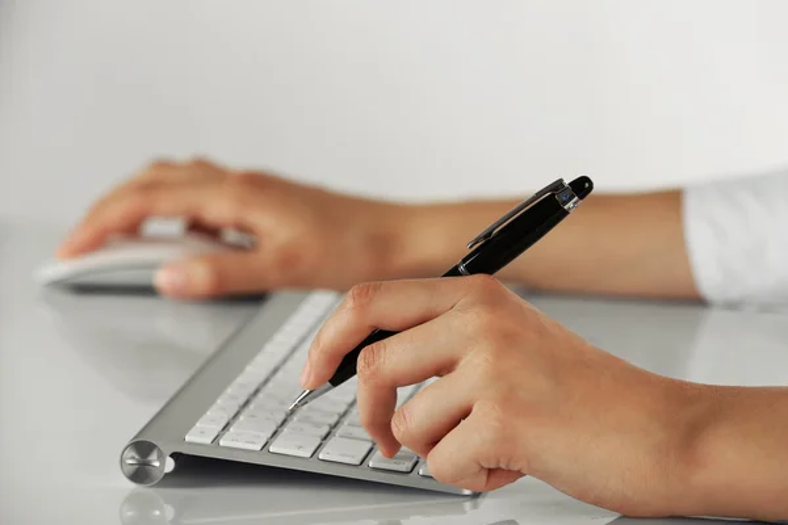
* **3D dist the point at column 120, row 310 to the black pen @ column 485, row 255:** 28 cm
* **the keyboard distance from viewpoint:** 66 cm
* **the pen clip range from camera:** 65 cm
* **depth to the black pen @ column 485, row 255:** 65 cm
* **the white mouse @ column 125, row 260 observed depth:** 89 cm
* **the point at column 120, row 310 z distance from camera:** 87 cm
